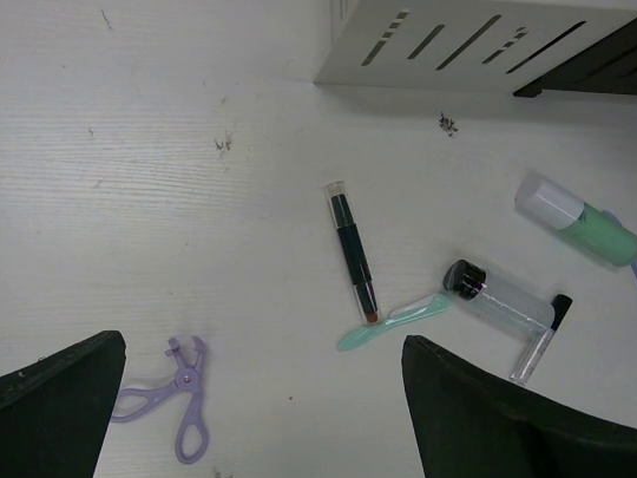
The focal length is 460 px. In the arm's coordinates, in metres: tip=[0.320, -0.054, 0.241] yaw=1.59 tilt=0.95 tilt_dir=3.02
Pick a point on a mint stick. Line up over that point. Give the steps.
Mint stick: at (394, 321)
Where the gripper would land: (217, 326)
Offset right in the image: about 0.149 m
Offset up in the image: about 0.003 m
Image right, in the arm's axes = (cos(yaw), sin(yaw)) = (cos(1.59), sin(1.59)) = (-0.019, 1.000)
Image up, in the arm's axes = (-sin(yaw), cos(yaw)) = (-1.000, -0.019)
Move = offset right * image right + offset up * image up = 0.149 * (-0.019, 1.000) + 0.003 * (-1.000, -0.019) = (-0.006, 0.149) m
New position = tip + move = (0.320, -0.054) + (-0.006, 0.149) = (0.314, 0.095) m
Length of the move = sqrt((-0.006)^2 + 0.149^2) = 0.149 m
Lined up before moving (within 0.02 m)? 0.149 >= 0.02, so no
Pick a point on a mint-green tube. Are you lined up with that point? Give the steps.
Mint-green tube: at (590, 224)
Where the gripper would land: (217, 326)
Offset right in the image: about 0.316 m
Offset up in the image: about 0.087 m
Image right, in the arm's axes = (cos(yaw), sin(yaw)) = (cos(1.59), sin(1.59)) = (-0.019, 1.000)
Image up, in the arm's axes = (-sin(yaw), cos(yaw)) = (-1.000, -0.019)
Move = offset right * image right + offset up * image up = 0.316 * (-0.019, 1.000) + 0.087 * (-1.000, -0.019) = (-0.093, 0.314) m
New position = tip + move = (0.320, -0.054) + (-0.093, 0.314) = (0.227, 0.260) m
Length of the move = sqrt((-0.093)^2 + 0.314^2) = 0.327 m
Lined up (within 0.02 m)? 0.327 >= 0.02, so no
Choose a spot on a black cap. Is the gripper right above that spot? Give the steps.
Black cap: at (465, 279)
Where the gripper would land: (217, 326)
Offset right in the image: about 0.197 m
Offset up in the image: about 0.038 m
Image right, in the arm's axes = (cos(yaw), sin(yaw)) = (cos(1.59), sin(1.59)) = (-0.019, 1.000)
Image up, in the arm's axes = (-sin(yaw), cos(yaw)) = (-1.000, -0.019)
Move = offset right * image right + offset up * image up = 0.197 * (-0.019, 1.000) + 0.038 * (-1.000, -0.019) = (-0.042, 0.196) m
New position = tip + move = (0.320, -0.054) + (-0.042, 0.196) = (0.278, 0.142) m
Length of the move = sqrt((-0.042)^2 + 0.196^2) = 0.200 m
Lined up (within 0.02 m)? 0.200 >= 0.02, so no
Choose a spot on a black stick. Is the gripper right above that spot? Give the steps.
Black stick: at (353, 251)
Where the gripper would land: (217, 326)
Offset right in the image: about 0.108 m
Offset up in the image: about 0.060 m
Image right, in the arm's axes = (cos(yaw), sin(yaw)) = (cos(1.59), sin(1.59)) = (-0.019, 1.000)
Image up, in the arm's axes = (-sin(yaw), cos(yaw)) = (-1.000, -0.019)
Move = offset right * image right + offset up * image up = 0.108 * (-0.019, 1.000) + 0.060 * (-1.000, -0.019) = (-0.062, 0.107) m
New position = tip + move = (0.320, -0.054) + (-0.062, 0.107) = (0.258, 0.053) m
Length of the move = sqrt((-0.062)^2 + 0.107^2) = 0.124 m
Lined up (within 0.02 m)? 0.124 >= 0.02, so no
